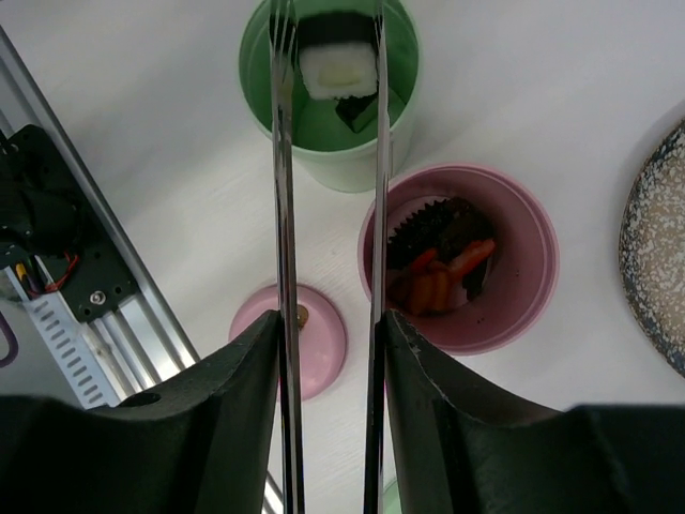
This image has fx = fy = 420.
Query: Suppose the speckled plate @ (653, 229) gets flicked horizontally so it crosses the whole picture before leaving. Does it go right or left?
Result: left
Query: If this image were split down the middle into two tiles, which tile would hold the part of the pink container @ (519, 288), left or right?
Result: right
